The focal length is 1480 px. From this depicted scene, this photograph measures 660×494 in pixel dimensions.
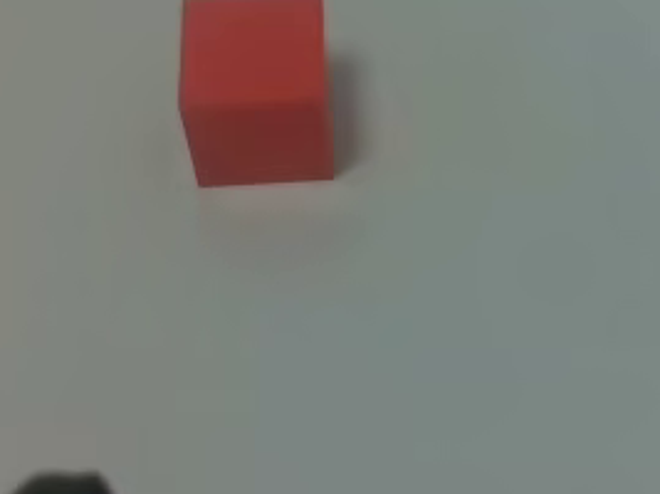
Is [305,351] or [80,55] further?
[80,55]

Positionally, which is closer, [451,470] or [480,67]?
[451,470]

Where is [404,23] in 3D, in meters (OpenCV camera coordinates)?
(0.023, -0.069, 0.454)

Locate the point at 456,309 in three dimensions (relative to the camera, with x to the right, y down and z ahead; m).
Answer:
(0.034, 0.017, 0.397)

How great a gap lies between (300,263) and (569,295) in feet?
0.24

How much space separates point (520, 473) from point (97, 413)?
108 mm

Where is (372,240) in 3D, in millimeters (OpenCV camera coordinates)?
(12, -2, 411)

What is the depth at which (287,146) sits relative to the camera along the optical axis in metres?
0.41

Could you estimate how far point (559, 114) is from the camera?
431 millimetres

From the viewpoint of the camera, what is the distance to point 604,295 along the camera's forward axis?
0.40 metres

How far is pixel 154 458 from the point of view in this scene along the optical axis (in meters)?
0.38

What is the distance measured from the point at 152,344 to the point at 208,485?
4.4cm

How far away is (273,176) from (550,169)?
0.258 ft

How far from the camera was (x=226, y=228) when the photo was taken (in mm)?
416

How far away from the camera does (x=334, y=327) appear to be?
1.301 ft

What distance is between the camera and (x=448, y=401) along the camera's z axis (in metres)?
0.38

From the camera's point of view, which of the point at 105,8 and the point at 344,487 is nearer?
the point at 344,487

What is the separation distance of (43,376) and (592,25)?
0.630 feet

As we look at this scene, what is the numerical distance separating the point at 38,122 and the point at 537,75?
5.83 inches

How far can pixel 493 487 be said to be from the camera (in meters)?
0.37

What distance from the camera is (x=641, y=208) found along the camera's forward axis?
41.0 cm
